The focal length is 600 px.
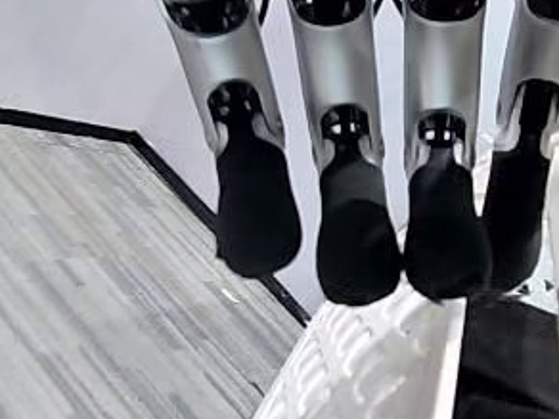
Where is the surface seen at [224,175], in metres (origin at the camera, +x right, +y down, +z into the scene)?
(-0.010, -0.007, 0.119)

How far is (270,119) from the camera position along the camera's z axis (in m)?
0.119

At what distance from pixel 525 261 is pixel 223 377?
1202 mm

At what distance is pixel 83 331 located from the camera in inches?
46.10

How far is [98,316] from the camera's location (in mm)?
1221

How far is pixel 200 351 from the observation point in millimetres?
1283

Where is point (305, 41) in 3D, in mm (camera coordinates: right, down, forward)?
(5, -31, 112)

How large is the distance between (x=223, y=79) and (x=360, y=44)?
2.6 cm

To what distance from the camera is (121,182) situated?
171.0cm

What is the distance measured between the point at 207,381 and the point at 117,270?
32.6cm

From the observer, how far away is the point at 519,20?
9.3 cm

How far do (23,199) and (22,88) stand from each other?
0.371 meters

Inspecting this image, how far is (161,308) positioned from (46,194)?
0.391 meters

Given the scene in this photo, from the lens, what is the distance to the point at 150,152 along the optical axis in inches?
76.01

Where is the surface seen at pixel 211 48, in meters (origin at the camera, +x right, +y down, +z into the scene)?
(-0.012, -0.028, 0.111)

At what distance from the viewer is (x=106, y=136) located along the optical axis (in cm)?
190.4

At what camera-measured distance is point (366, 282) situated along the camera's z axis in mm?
110
